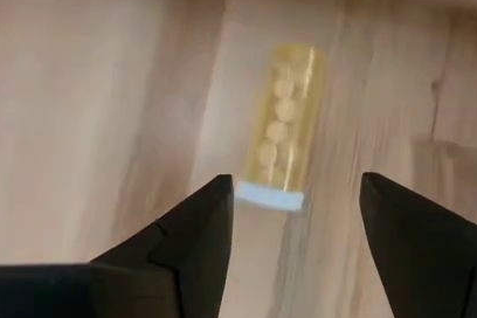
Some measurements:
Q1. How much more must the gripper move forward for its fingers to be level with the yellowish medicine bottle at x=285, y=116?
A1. 2.3 in

